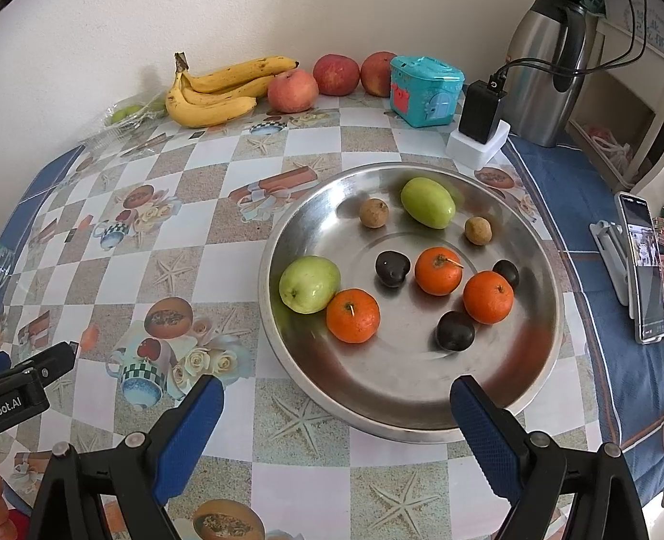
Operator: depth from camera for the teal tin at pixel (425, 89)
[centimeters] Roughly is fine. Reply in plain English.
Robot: The teal tin at pixel (425, 89) lies at roughly 30 centimeters from the camera.
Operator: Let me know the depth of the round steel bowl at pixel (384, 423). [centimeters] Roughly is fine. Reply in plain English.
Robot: From the lens, the round steel bowl at pixel (384, 423) is about 15 centimeters away.
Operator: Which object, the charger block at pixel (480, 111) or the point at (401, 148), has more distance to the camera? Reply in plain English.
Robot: In terms of distance to the camera, between the charger block at pixel (480, 111) and the point at (401, 148) the larger belongs to the point at (401, 148).
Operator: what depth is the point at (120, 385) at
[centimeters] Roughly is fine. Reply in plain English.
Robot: From the viewpoint of this photo, the point at (120, 385) is 19 centimeters away.
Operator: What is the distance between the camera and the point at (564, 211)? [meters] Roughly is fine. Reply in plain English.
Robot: The depth of the point at (564, 211) is 0.27 meters.
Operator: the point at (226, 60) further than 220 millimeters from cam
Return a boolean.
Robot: true
